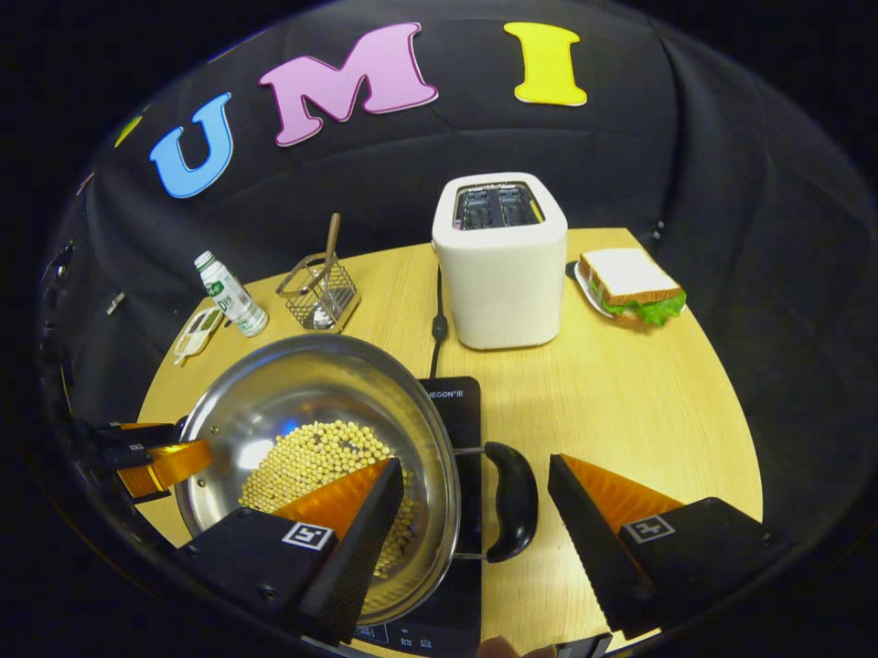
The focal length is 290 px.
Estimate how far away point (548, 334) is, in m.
0.32
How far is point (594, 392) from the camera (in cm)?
28.7
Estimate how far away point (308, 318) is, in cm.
39.4
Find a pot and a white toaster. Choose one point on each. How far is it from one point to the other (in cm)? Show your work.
Pot: at (313, 377), depth ≈ 23.6 cm
White toaster: at (500, 225), depth ≈ 25.0 cm
Difference across the image ≈ 23.1 cm
Depth difference = 25.0 - 23.6 = 1.4 cm
Distance = √(difference across the image² + depth difference²) = √(23.1² + 1.4²) = 23.1 cm
